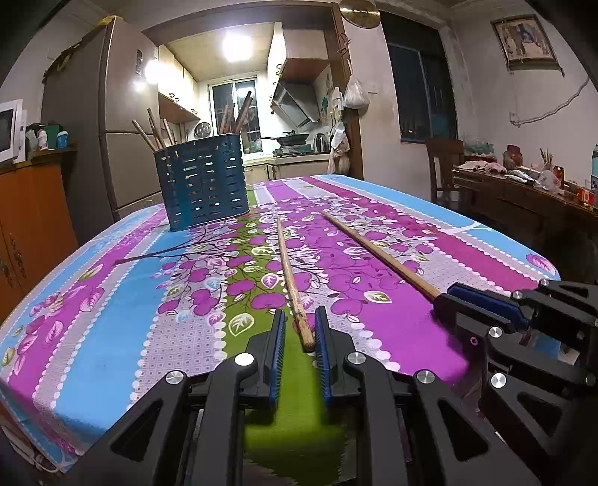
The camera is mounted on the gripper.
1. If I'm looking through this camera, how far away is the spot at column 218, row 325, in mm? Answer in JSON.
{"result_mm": 139}
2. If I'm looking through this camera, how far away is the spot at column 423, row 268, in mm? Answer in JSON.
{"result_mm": 173}
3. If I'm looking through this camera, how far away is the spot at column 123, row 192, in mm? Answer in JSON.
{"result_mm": 781}
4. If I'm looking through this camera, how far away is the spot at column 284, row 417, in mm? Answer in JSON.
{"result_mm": 80}
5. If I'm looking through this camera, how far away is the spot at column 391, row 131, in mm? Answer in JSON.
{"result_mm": 1460}
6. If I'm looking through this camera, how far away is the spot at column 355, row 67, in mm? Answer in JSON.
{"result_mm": 1210}
